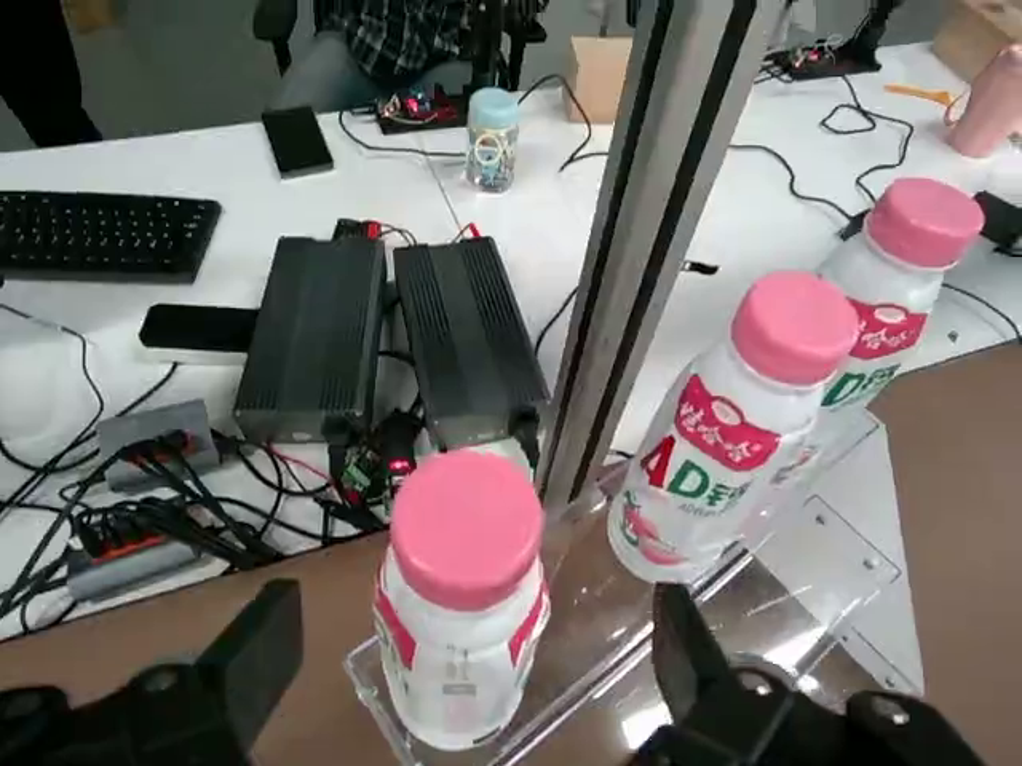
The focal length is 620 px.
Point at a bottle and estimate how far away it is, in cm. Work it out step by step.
Pixel: (736, 414)
Edges: (672, 388), (783, 464)
Span in pixels = √((783 - 672)² + (464 - 388)²) = 135 px
Physical span ≈ 5.3 cm
Depth = focal length × physical span / span in pixels = 620 × 5.3 / 135 = 24.3 cm
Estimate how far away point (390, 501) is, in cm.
56.9
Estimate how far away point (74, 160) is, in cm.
84.5
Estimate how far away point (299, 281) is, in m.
0.67
